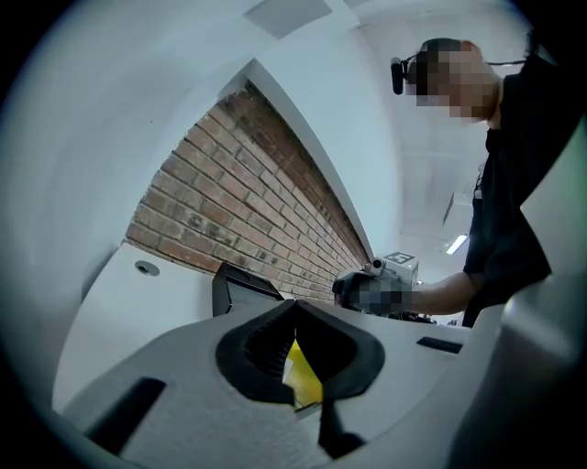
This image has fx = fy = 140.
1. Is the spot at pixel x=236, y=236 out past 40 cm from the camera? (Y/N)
Y
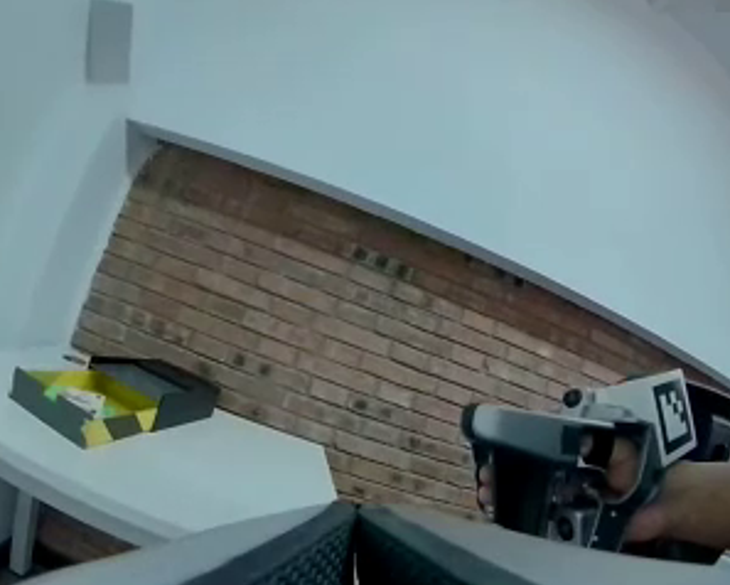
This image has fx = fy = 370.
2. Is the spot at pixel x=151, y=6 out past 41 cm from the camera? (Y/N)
Y
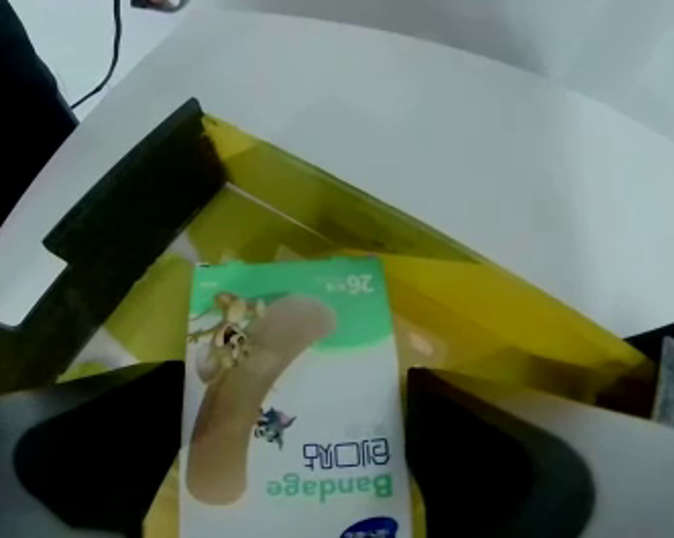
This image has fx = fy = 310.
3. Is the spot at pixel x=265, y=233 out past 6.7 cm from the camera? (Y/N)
Y
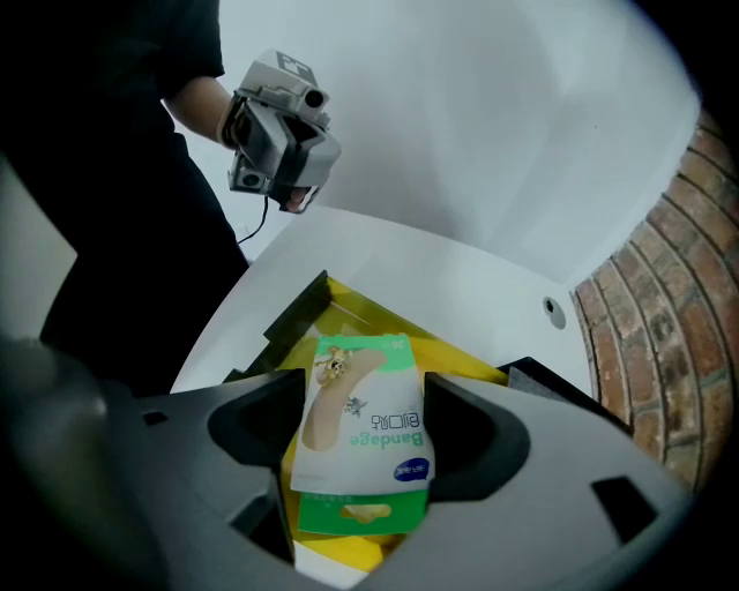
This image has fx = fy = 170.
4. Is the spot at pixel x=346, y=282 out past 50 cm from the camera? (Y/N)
N
